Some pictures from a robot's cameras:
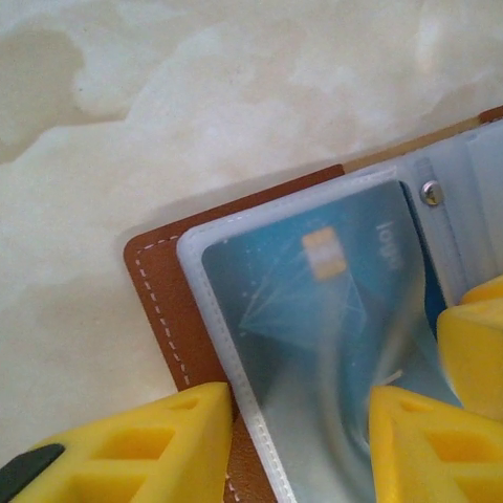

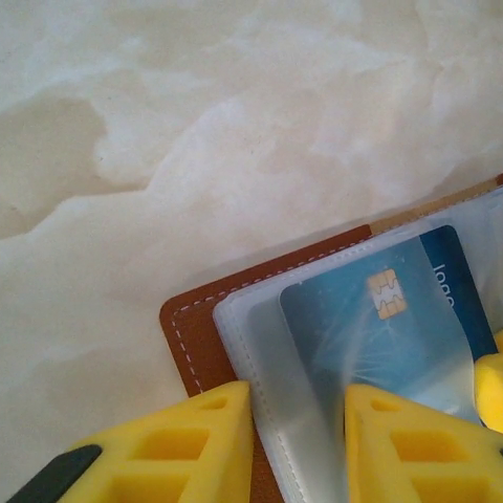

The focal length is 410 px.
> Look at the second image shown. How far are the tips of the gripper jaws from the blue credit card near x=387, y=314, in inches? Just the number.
1
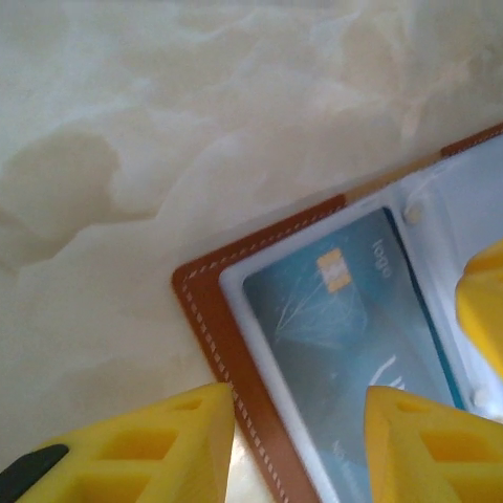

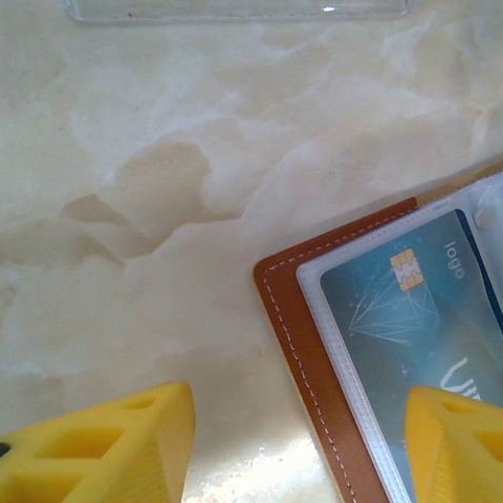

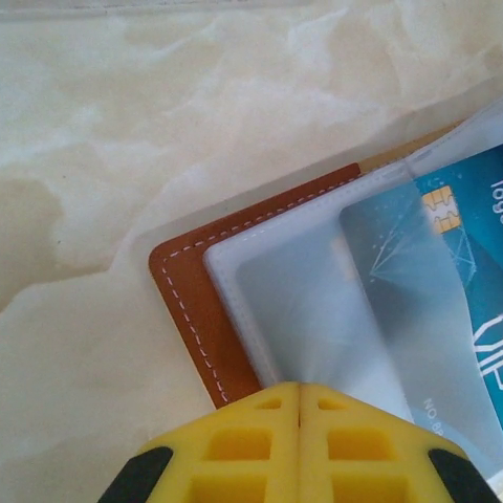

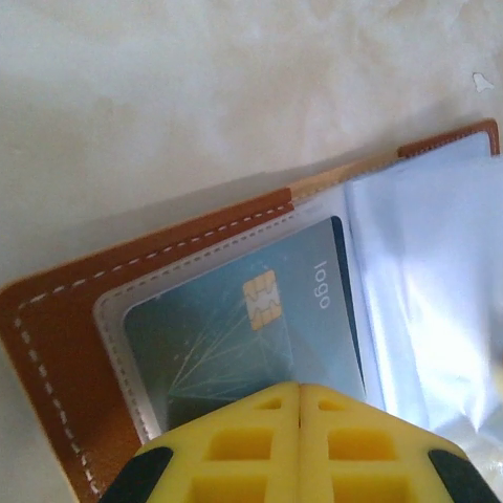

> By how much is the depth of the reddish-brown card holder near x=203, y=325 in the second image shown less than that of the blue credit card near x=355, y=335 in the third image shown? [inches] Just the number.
1
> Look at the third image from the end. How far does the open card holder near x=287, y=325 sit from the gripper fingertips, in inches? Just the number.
1
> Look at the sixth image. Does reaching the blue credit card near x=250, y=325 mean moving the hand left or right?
left
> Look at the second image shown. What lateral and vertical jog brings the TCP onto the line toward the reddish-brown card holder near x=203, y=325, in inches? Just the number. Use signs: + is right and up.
-1, +1
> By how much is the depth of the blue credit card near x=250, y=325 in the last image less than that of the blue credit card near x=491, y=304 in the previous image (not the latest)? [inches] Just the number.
1
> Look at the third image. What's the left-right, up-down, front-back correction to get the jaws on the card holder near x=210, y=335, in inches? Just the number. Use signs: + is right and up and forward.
-1, +0, +1
